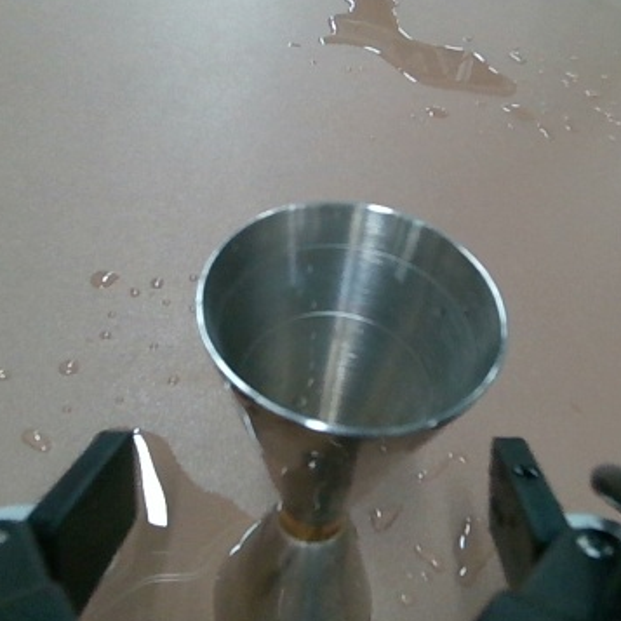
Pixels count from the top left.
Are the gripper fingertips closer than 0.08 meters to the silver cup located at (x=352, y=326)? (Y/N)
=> Y
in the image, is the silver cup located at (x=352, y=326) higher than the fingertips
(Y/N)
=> Y
